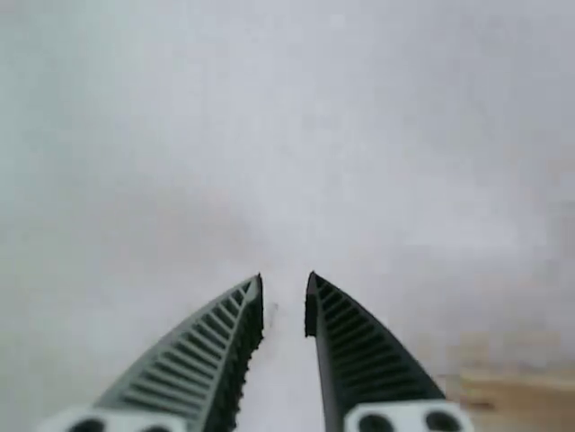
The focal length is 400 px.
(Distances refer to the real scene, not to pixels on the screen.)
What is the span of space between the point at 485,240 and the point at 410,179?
0.128 feet

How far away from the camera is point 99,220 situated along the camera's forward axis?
18.2 centimetres

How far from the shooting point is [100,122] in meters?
0.18

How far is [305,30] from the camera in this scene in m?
0.17

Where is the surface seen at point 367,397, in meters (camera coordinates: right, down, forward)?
(0.016, 0.036, 0.082)

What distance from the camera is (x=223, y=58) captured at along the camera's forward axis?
17.8 centimetres

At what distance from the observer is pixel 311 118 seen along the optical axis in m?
0.17

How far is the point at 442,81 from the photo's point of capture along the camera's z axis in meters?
0.17

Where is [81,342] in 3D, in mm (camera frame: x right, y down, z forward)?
(-92, 55, 181)

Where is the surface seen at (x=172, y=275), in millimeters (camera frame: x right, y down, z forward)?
(-51, 25, 178)

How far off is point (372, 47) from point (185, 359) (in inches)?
5.63

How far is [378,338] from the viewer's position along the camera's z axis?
0.10 metres

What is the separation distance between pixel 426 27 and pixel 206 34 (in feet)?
0.31

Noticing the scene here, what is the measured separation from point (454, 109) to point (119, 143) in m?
0.14

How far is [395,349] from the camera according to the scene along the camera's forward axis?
0.310 ft

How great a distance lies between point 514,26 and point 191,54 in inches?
5.30

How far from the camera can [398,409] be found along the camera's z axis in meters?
0.08

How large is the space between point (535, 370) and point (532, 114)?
10.3 cm
